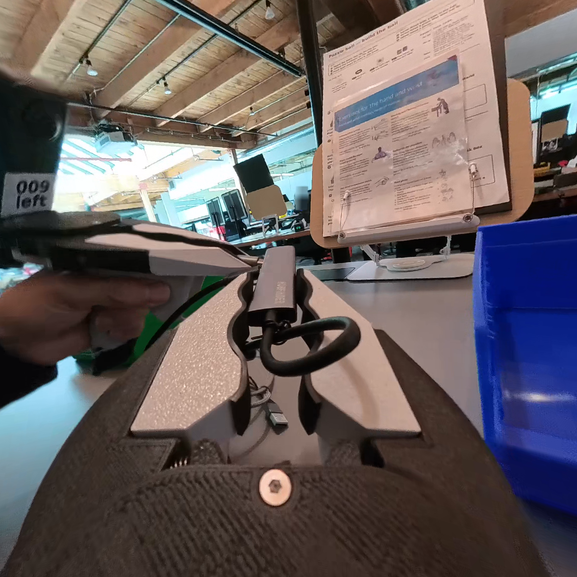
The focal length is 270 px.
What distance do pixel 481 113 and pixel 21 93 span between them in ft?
1.831

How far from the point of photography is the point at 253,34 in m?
4.175

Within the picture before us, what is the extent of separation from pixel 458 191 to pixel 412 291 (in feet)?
0.543

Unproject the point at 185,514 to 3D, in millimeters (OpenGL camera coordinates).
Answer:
(-18, -39, -44)

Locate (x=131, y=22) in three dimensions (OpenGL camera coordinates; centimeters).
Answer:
(-194.9, 324.9, -337.4)

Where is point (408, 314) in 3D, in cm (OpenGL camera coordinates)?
(16.4, -3.8, -38.3)

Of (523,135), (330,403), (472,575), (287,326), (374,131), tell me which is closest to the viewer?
(472,575)

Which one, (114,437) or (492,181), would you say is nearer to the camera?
(114,437)

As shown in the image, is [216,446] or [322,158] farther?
[322,158]

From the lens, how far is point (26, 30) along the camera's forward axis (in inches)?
119.92

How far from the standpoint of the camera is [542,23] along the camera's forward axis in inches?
192.88

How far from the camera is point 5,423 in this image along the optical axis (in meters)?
0.309

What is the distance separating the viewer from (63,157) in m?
4.744

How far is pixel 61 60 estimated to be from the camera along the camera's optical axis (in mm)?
3642

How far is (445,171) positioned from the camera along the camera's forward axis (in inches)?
17.99

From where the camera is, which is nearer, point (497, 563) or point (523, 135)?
point (497, 563)

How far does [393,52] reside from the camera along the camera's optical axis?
1.806 ft

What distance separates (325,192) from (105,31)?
15.365 ft

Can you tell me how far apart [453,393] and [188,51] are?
221.73 inches

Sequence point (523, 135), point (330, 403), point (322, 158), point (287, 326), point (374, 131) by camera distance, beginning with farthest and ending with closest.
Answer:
1. point (322, 158)
2. point (374, 131)
3. point (523, 135)
4. point (287, 326)
5. point (330, 403)

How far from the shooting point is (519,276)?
0.331 metres

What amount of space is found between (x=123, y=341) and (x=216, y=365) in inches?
6.97

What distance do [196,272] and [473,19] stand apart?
0.651 metres
